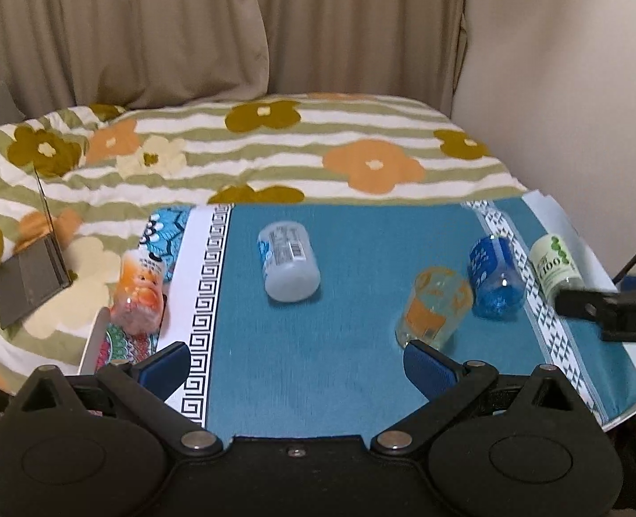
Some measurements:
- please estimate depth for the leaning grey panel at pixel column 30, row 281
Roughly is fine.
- 57 cm.
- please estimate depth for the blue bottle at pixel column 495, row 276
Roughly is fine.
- 34 cm.
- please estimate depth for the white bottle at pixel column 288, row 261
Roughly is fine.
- 34 cm.
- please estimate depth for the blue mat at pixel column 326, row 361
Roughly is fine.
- 33 cm.
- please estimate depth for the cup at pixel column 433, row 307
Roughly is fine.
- 28 cm.
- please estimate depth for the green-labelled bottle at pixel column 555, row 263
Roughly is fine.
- 37 cm.
